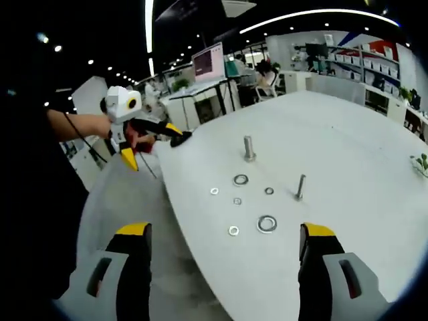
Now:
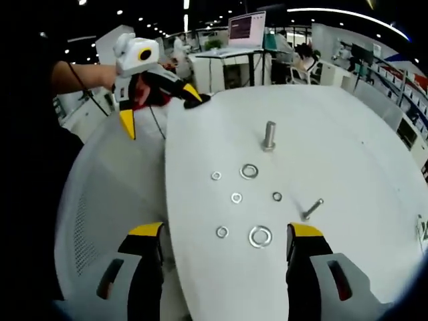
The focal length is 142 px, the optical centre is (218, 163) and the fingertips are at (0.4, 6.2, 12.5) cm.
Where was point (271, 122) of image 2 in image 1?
[246, 136]
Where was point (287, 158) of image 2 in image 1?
[269, 162]
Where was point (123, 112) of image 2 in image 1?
[124, 150]
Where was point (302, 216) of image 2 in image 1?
[295, 197]
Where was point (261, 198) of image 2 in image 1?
[256, 196]
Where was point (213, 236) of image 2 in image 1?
[226, 236]
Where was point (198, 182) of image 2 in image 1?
[200, 200]
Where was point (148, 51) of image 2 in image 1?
[134, 100]
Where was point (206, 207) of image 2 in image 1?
[212, 216]
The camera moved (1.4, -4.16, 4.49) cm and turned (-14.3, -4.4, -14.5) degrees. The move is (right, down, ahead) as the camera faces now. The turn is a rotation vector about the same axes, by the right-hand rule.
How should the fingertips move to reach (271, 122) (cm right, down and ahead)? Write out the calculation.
Match in image 1: (246, 136)
Lens distortion: too large to triangulate
Depth ≈ 25.5 cm
Right of the camera ≈ 10.2 cm
Down from the camera ≈ -8.1 cm
Offset = (right, down, depth) − fingertips = (10.2, -8.1, 25.5) − (0.4, 6.2, 12.5) = (9.8, -14.3, 13.0) cm
Between the fingers? no
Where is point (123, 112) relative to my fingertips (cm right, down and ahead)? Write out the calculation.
Match in image 1: (124, 150)
Lens distortion: too large to triangulate
Depth ≈ 17.1 cm
Right of the camera ≈ -14.5 cm
Down from the camera ≈ -7.9 cm
Offset = (right, down, depth) − fingertips = (-14.5, -7.9, 17.1) − (0.4, 6.2, 12.5) = (-14.9, -14.1, 4.6) cm
Between the fingers? no
